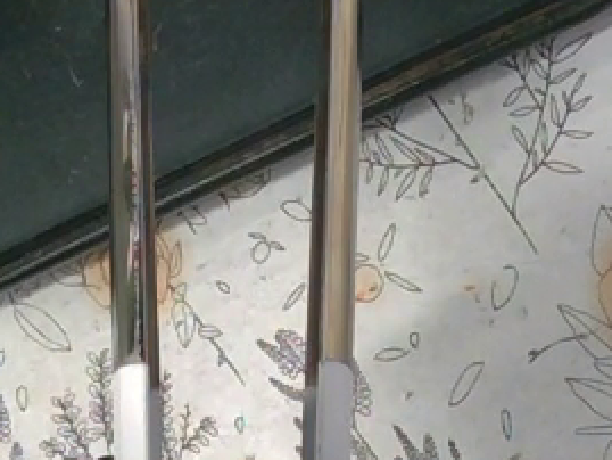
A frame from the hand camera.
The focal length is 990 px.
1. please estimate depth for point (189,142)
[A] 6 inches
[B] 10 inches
B
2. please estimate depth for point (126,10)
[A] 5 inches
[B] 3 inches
A
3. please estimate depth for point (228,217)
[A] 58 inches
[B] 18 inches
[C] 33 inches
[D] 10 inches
D
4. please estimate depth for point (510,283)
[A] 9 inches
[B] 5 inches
A
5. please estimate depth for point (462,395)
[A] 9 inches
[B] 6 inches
A
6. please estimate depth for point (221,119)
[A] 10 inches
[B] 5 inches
A
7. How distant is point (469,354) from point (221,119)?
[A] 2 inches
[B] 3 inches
B
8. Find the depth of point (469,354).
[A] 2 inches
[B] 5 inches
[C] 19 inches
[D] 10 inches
D
